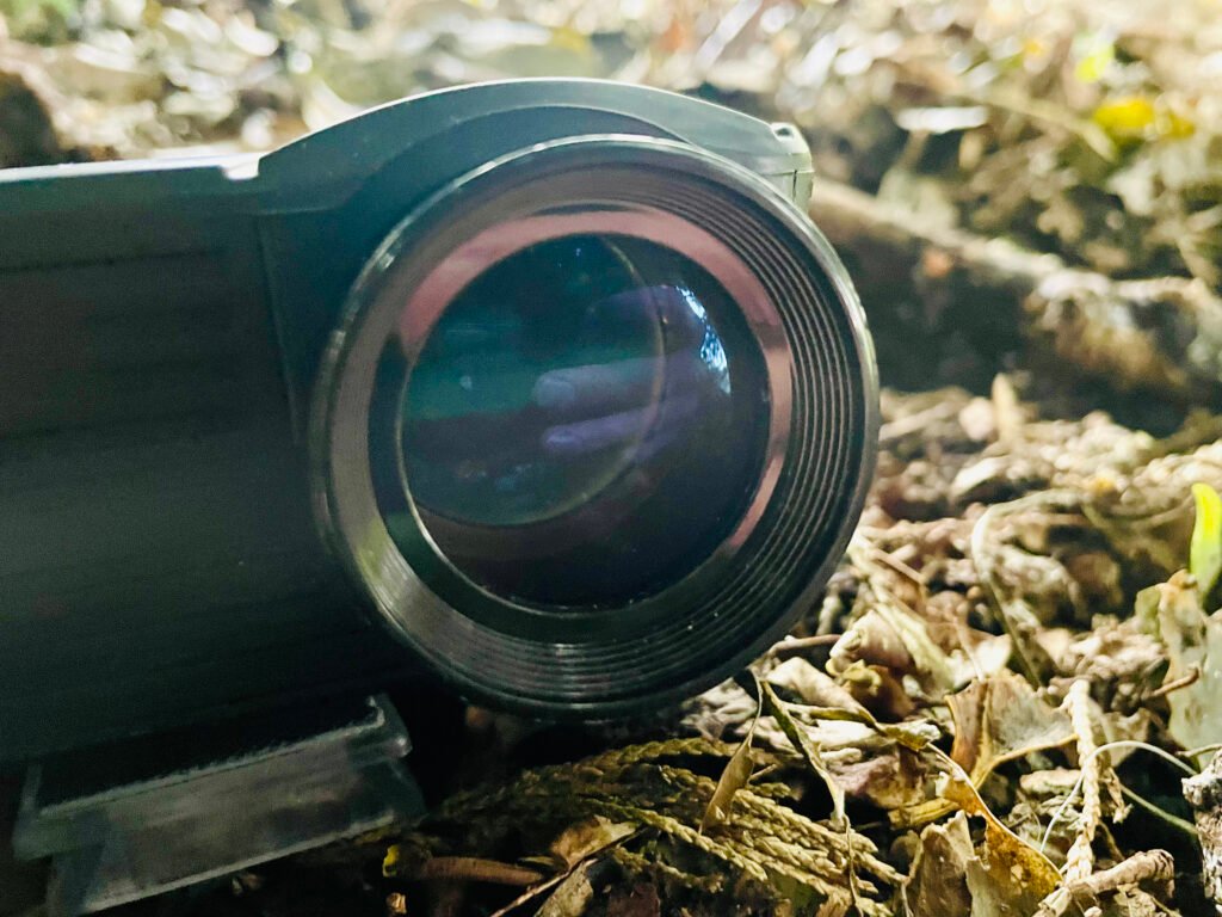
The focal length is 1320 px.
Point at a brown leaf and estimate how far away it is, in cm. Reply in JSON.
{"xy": [1003, 724], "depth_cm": 12.7}
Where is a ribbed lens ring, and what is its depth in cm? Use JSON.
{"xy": [788, 511], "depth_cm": 12.3}
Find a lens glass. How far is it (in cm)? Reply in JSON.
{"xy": [575, 423], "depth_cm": 13.2}
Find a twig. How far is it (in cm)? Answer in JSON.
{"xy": [1088, 783], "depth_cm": 11.9}
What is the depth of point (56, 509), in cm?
11.0
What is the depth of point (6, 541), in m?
0.11
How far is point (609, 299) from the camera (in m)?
0.13
